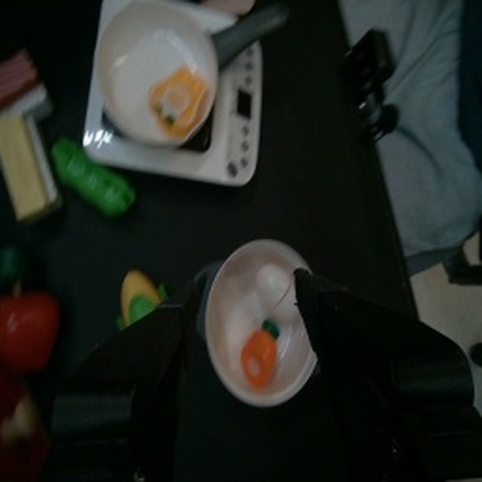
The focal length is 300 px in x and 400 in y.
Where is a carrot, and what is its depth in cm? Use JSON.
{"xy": [262, 358], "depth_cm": 28.5}
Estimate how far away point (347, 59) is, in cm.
40.2
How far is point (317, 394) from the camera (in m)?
0.338
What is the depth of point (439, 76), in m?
0.489
